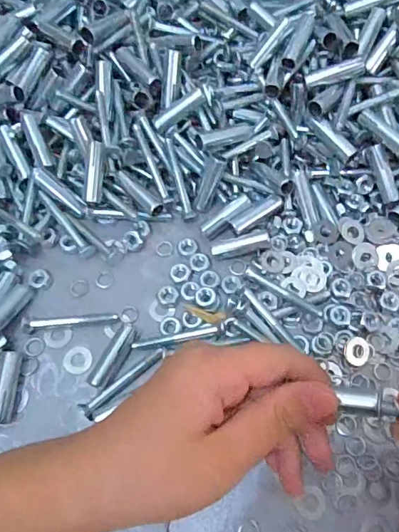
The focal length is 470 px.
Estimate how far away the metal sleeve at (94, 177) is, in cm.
31.1
